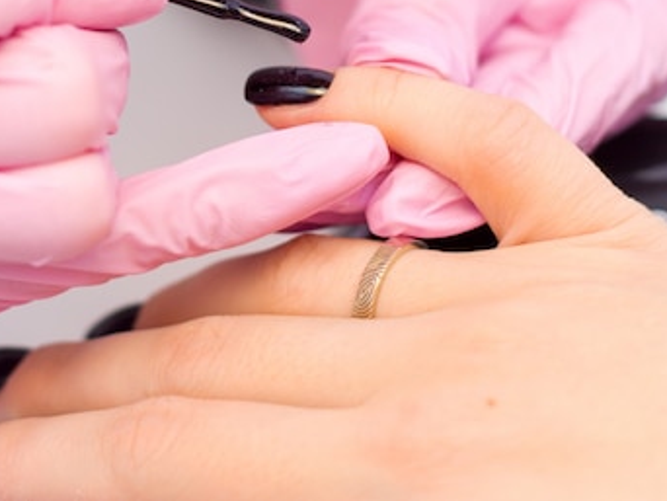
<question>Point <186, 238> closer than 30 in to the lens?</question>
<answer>yes</answer>
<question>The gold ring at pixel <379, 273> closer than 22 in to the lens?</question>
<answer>yes</answer>
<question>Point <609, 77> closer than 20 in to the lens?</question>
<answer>yes</answer>
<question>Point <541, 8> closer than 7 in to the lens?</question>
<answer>no</answer>
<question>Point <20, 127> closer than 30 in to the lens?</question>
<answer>yes</answer>
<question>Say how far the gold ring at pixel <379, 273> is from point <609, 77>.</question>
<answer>Straight line: 6.2 cm.</answer>
